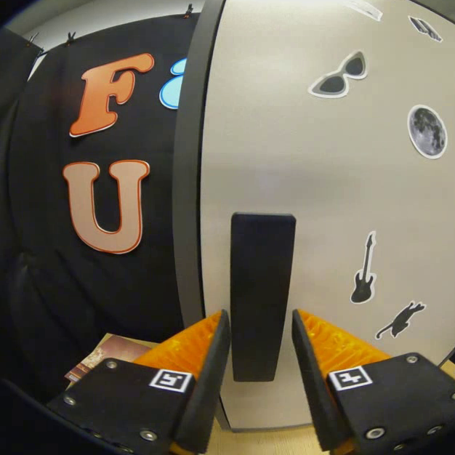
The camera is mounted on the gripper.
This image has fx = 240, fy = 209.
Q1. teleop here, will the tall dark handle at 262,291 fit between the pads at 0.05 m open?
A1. yes

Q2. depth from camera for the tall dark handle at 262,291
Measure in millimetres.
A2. about 115 mm

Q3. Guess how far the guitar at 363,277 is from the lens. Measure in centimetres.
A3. about 14.6 cm

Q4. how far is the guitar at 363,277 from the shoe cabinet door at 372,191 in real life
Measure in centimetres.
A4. about 6.6 cm

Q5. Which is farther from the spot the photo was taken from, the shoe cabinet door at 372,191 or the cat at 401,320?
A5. the cat

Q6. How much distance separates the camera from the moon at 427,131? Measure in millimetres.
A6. about 128 mm

